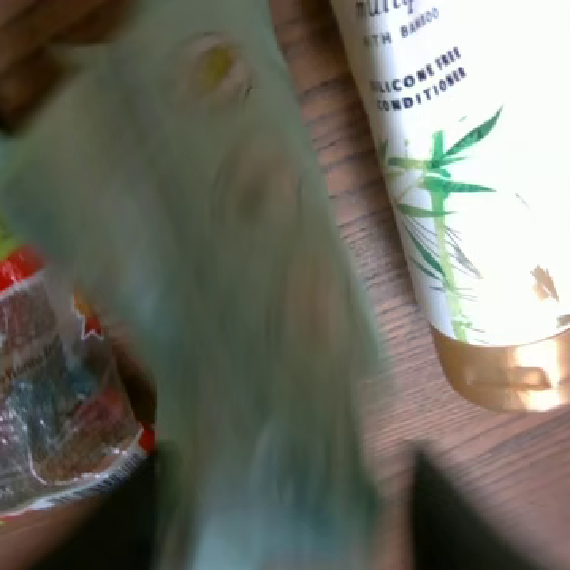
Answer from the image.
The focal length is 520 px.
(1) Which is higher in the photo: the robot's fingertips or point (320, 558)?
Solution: The robot's fingertips are higher in the photo.
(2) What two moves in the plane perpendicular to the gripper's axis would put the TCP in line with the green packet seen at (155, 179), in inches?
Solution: To line the gripper up with the green packet seen at (155, 179) in its own frame, it should move 1.2in left and 1.6in up.
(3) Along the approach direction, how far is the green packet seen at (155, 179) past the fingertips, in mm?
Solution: About 55mm.
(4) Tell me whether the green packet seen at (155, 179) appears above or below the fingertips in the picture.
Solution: In the picture, the green packet seen at (155, 179) is above the fingertips.
